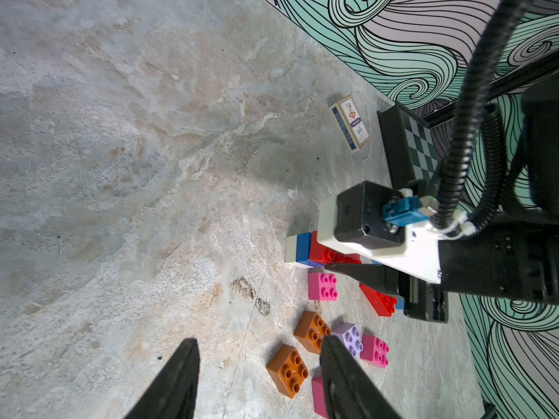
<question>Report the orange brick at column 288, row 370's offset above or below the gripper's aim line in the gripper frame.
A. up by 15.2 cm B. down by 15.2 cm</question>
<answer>B</answer>
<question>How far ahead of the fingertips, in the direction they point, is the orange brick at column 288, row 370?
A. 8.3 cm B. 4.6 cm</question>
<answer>A</answer>
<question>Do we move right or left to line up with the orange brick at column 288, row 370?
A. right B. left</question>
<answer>A</answer>
